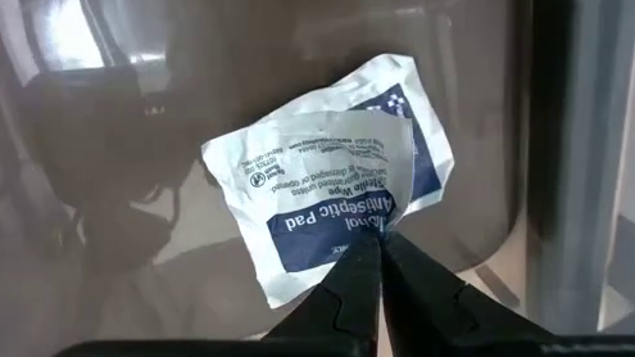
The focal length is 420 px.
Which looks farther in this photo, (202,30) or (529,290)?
(529,290)

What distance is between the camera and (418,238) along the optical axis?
0.490 feet

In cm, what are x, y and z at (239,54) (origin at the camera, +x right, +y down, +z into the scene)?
(-2.1, -3.3, 11.5)

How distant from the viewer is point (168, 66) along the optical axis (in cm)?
11.3

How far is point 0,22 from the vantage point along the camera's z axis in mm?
102

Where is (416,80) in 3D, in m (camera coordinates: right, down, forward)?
(0.028, -0.028, 0.120)

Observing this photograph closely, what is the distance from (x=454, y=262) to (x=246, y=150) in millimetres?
91

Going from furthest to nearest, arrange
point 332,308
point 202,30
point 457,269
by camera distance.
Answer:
point 457,269, point 202,30, point 332,308

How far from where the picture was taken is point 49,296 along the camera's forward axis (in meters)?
0.13

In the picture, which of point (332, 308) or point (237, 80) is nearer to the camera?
point (332, 308)

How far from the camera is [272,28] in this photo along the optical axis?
0.373 ft

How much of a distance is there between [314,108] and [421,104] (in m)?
0.03

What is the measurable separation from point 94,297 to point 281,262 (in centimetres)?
6.1

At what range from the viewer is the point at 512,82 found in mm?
133

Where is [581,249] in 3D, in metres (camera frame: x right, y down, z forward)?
(0.095, 0.026, 0.144)

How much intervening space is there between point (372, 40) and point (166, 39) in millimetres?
55

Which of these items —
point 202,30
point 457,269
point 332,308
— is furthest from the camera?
point 457,269

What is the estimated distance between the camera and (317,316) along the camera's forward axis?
6.4cm

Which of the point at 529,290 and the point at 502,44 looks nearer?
the point at 502,44

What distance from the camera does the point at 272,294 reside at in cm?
12.6

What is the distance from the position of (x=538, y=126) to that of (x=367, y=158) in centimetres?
6.1

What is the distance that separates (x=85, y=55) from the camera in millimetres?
108
